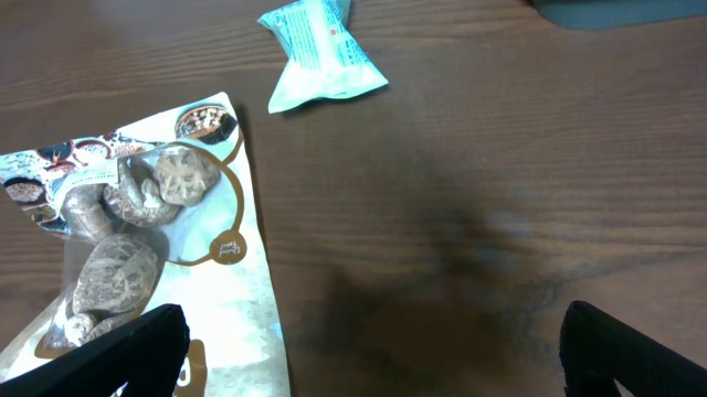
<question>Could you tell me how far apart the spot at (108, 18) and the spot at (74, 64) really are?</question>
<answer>7.7 cm</answer>
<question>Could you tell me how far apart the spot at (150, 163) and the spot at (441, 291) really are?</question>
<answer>20.6 cm</answer>
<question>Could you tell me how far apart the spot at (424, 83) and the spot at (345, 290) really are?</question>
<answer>16.3 cm</answer>
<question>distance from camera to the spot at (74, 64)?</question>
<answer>38.2 cm</answer>
